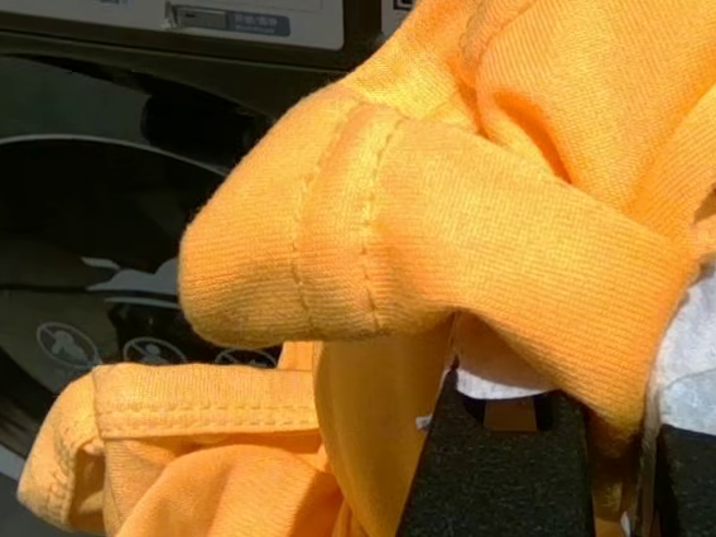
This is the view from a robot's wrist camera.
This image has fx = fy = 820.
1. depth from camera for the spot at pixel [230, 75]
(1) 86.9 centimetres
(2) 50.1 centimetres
2
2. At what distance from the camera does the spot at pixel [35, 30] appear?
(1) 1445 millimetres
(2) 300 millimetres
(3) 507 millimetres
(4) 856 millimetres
3
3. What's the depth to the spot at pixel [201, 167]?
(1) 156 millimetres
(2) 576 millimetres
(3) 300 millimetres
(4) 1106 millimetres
2
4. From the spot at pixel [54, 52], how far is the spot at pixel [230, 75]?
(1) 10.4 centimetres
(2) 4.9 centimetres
1
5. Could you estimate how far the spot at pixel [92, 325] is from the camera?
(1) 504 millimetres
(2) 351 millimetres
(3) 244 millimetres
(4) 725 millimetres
4
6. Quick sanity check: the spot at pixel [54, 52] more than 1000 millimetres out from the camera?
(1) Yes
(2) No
2
